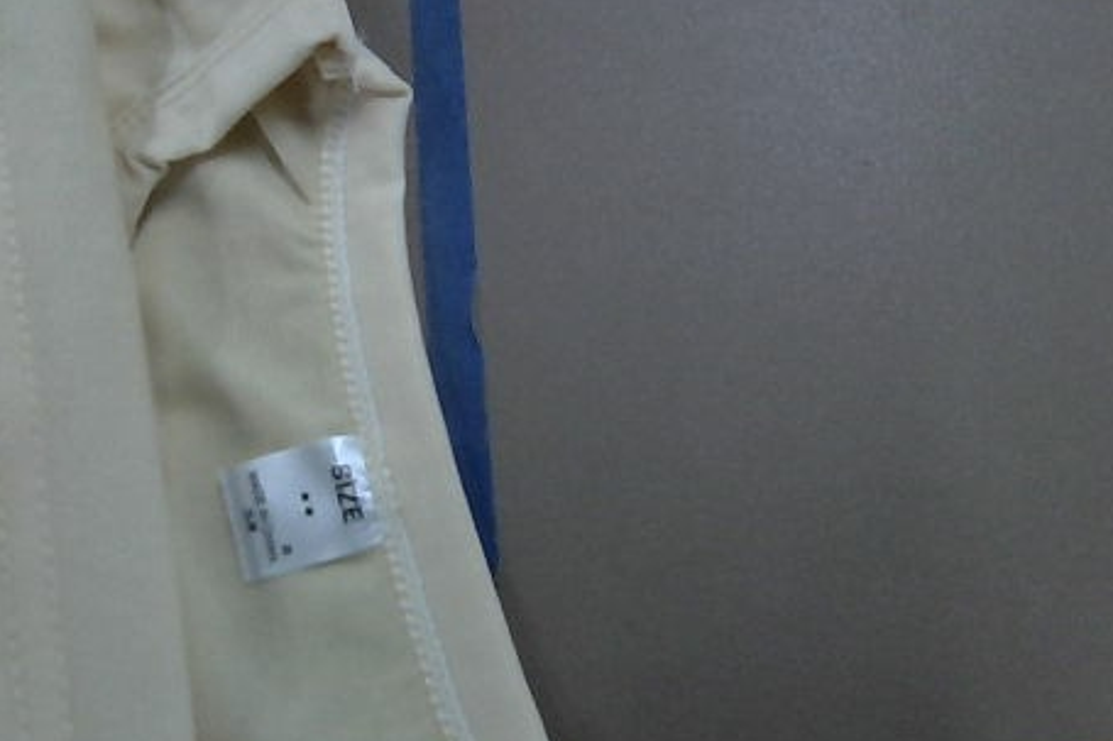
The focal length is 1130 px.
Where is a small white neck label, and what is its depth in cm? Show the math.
Pixel: (299, 505)
Opposite edges: (231, 527), (370, 487)
Size in pixels = √((370 − 231)² + (527 − 487)²) = 145 px
Physical size ≈ 2.6 cm
Distance = focal length × physical size / size in pixels = 1130 × 2.6 / 145 = 20.3 cm
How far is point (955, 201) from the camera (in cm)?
20.4
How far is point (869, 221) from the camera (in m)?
0.204
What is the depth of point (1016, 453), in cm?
19.2
